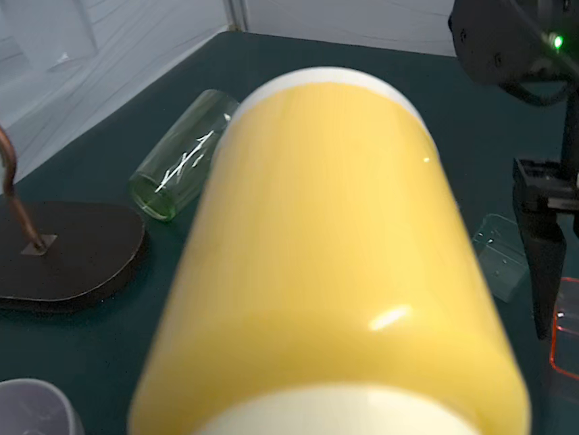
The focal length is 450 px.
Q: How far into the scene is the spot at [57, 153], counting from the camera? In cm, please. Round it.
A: It's about 66 centimeters away.
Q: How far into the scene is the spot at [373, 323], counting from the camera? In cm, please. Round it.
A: It's about 6 centimeters away.
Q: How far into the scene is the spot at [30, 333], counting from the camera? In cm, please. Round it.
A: It's about 46 centimeters away.
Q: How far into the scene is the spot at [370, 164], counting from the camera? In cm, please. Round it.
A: It's about 8 centimeters away.
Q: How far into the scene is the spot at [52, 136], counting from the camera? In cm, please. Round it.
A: It's about 66 centimeters away.
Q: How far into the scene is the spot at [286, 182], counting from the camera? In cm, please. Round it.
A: It's about 8 centimeters away.
